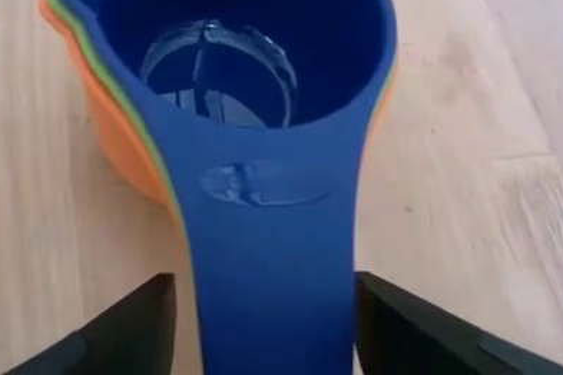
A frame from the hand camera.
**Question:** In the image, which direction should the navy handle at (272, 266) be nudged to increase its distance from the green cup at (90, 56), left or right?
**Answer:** right

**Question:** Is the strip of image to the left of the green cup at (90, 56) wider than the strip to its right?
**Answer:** no

